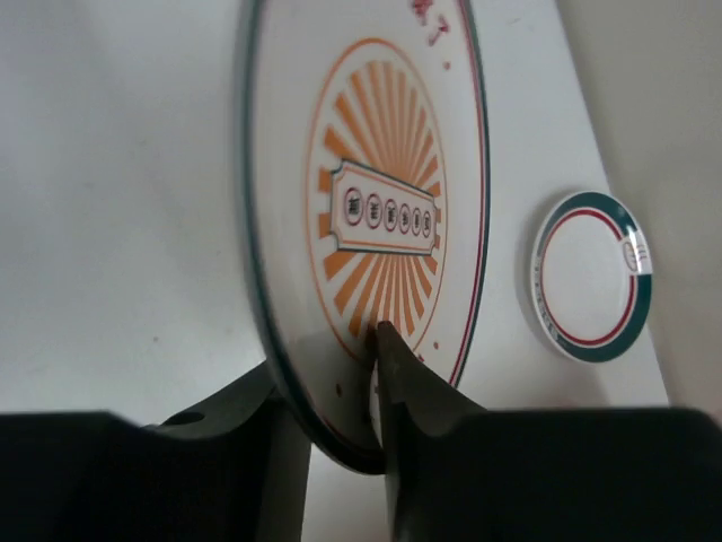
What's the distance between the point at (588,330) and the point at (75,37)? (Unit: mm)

505 mm

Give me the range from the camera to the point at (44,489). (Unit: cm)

3.1 cm

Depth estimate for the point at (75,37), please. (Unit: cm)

28.9 cm

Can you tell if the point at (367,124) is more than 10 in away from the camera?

no

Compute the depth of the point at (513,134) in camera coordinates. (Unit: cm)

43.7 cm

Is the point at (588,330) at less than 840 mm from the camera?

yes

